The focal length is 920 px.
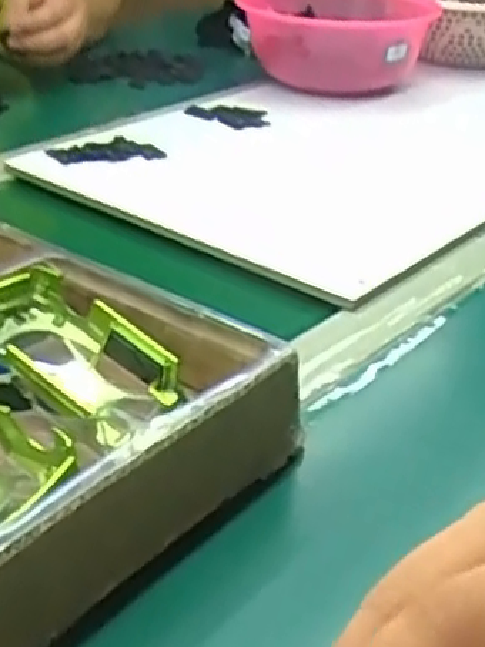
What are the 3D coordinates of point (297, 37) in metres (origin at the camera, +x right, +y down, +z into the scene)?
(0.049, -0.254, 0.820)

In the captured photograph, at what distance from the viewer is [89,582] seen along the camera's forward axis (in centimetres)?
32.7

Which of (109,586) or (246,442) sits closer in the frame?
(109,586)

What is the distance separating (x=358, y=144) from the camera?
34.90 inches

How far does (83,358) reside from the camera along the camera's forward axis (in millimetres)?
438

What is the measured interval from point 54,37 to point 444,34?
0.384 meters

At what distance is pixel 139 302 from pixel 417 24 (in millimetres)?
542

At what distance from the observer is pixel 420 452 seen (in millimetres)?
629

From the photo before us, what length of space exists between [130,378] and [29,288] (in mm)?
66

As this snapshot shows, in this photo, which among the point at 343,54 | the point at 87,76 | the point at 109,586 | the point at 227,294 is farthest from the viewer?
the point at 87,76

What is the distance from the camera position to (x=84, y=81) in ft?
2.967

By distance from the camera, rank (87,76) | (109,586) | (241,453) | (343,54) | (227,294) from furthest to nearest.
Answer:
(87,76)
(343,54)
(227,294)
(241,453)
(109,586)

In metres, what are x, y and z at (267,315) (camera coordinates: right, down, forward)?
(0.016, -0.005, 0.565)

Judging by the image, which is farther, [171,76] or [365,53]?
[171,76]

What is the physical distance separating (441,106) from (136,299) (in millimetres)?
560

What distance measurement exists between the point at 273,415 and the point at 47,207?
1.114 ft

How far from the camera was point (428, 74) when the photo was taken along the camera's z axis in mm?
901

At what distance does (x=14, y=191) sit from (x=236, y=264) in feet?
0.664

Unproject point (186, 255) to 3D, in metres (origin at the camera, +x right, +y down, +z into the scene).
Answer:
(-0.036, -0.044, 0.602)

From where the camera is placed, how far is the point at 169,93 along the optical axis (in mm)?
892

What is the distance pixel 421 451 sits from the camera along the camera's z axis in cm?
63.1

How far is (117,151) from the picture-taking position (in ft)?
2.301
